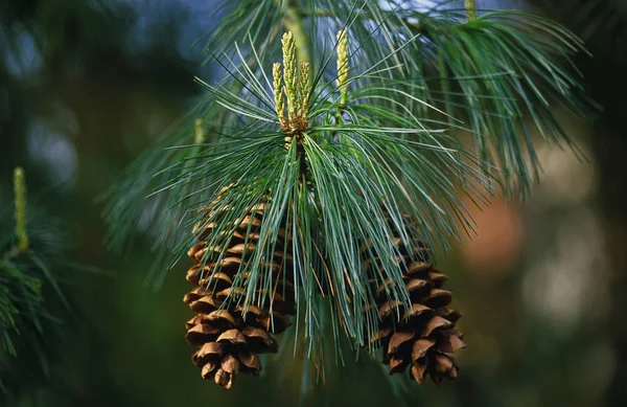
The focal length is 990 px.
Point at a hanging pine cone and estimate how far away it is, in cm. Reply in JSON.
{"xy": [225, 301], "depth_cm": 77.2}
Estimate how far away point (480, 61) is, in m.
0.97
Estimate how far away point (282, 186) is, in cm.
77.5
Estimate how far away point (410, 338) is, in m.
0.79
